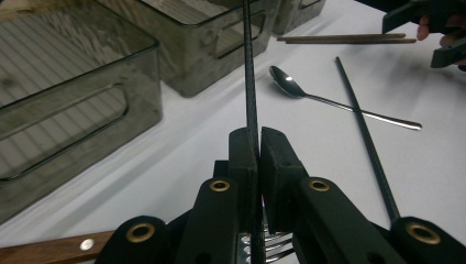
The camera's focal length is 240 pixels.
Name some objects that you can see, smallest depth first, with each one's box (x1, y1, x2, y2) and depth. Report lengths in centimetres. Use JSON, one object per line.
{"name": "clear gray plastic bin", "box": [0, 0, 162, 222], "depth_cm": 13.2}
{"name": "clear gray plastic bin", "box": [99, 0, 279, 97], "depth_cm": 20.2}
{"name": "metal spoon", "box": [269, 66, 422, 130], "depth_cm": 26.1}

